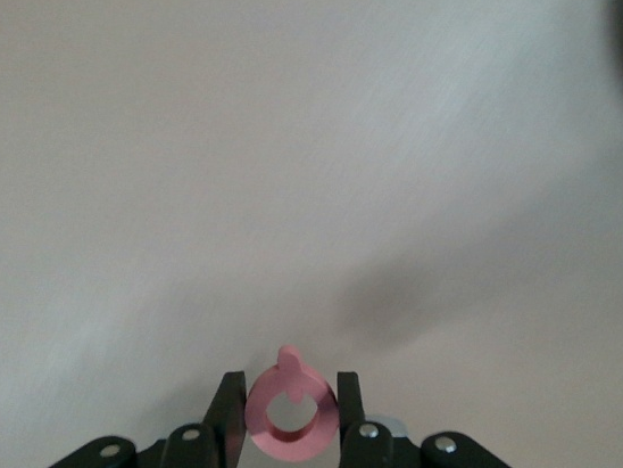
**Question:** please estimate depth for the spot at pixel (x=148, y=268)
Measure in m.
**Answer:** 0.233 m

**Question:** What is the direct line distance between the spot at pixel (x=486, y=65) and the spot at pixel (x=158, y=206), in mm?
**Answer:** 183 mm

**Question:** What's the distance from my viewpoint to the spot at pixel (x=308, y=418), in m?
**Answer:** 0.227 m

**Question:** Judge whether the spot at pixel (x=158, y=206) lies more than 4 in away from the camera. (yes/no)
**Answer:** yes

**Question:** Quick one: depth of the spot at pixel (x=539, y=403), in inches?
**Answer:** 8.7 in

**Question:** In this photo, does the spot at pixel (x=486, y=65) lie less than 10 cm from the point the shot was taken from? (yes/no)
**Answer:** no

